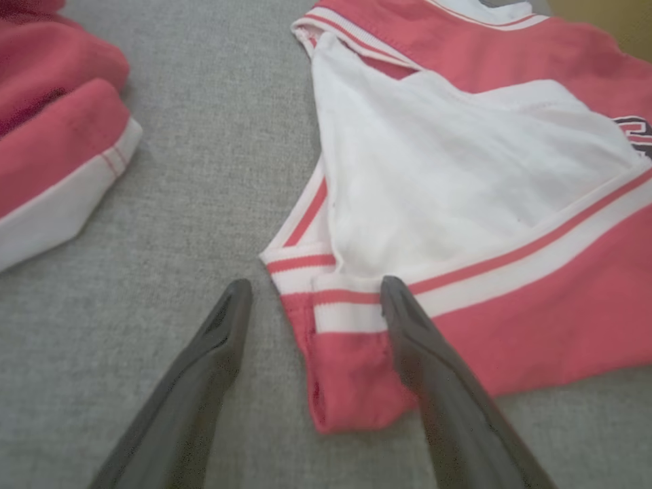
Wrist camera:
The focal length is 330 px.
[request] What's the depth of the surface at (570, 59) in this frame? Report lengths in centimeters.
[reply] It's roughly 22.2 centimeters from the lens.
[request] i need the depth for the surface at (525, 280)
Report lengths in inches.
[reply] Around 4.5 inches.
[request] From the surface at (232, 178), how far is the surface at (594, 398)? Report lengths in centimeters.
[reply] Close to 14.8 centimeters.
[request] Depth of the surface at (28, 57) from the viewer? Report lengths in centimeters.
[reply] About 9.6 centimeters from the camera.
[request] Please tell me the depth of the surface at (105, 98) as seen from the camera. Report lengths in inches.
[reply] Estimated at 3.7 inches.
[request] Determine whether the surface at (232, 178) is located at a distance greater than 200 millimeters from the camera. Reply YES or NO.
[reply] NO
